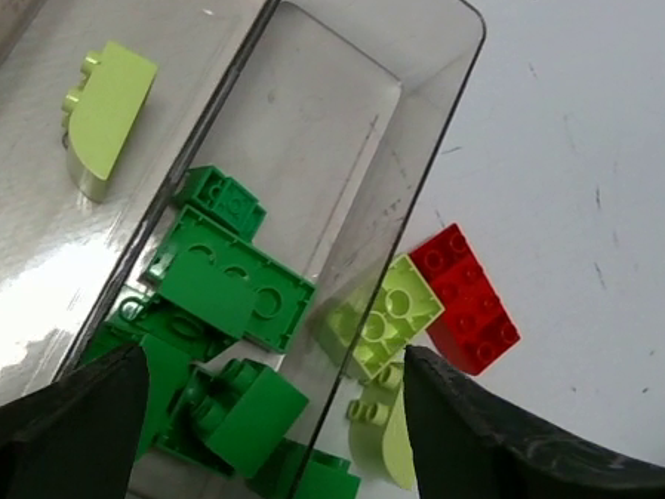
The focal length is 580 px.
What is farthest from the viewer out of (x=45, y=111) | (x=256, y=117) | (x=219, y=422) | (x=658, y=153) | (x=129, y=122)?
(x=658, y=153)

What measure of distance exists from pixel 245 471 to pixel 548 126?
0.253 meters

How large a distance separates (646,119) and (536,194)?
10.4 cm

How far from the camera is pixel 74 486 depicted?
0.316ft

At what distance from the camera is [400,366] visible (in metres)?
0.239

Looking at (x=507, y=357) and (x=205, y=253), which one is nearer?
(x=205, y=253)

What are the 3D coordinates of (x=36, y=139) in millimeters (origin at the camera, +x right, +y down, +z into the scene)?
(-114, -42, 218)

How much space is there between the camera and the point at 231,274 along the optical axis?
23.2 cm

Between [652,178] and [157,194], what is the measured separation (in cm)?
30.5

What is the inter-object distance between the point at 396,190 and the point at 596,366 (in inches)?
6.58

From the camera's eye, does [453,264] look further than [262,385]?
Yes

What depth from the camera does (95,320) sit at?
0.162 m

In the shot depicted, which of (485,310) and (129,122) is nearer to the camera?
(129,122)

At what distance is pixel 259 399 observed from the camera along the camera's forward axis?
0.181 meters

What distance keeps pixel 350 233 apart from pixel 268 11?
95mm

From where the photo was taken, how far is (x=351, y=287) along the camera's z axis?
0.726 ft

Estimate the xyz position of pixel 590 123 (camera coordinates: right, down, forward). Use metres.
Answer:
(0.146, -0.071, 0.345)

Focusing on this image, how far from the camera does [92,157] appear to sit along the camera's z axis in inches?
7.63

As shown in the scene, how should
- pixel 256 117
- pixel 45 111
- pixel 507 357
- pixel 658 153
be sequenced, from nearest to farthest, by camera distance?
pixel 45 111
pixel 256 117
pixel 507 357
pixel 658 153

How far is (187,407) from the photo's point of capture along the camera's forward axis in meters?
0.187

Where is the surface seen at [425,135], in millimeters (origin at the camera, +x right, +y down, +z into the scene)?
(37, -45, 238)

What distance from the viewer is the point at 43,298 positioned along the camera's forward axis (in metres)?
0.210

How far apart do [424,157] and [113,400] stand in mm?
151
